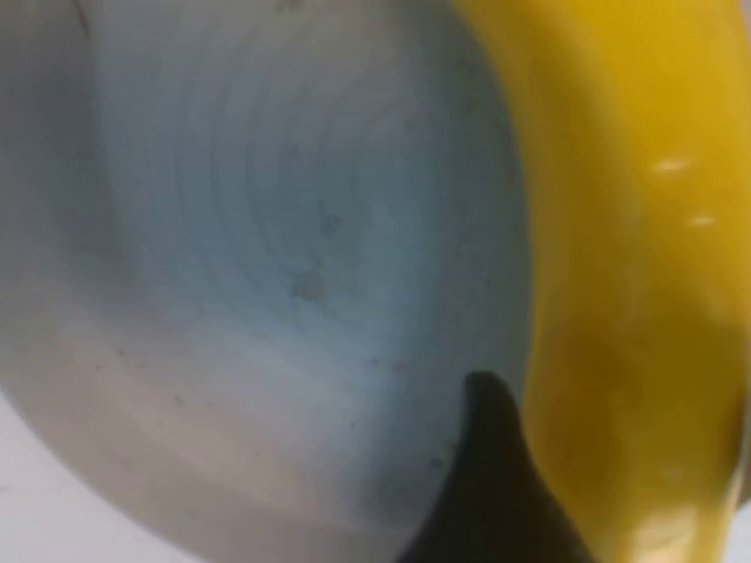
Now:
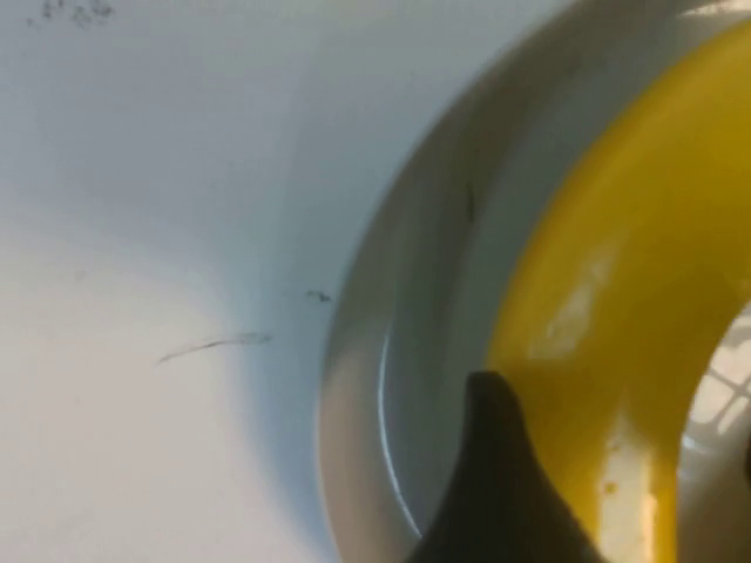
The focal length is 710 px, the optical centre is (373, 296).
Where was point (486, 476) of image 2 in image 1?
on the gripper
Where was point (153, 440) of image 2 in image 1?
out of view
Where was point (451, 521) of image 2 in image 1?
on the gripper
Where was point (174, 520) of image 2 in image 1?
out of view
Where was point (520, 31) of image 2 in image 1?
out of view
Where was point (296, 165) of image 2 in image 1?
out of view
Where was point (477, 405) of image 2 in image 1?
on the gripper
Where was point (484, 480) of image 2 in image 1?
on the gripper
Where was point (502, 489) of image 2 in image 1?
on the gripper
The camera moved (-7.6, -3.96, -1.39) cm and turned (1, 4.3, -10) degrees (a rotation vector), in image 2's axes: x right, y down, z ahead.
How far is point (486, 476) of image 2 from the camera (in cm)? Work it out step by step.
Same point in image 1: it moves with the camera, so can't triangulate
Depth ≈ 8.3 cm
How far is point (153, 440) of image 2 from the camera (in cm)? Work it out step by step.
Same point in image 1: out of view, so can't triangulate
Depth ≈ 16.1 cm
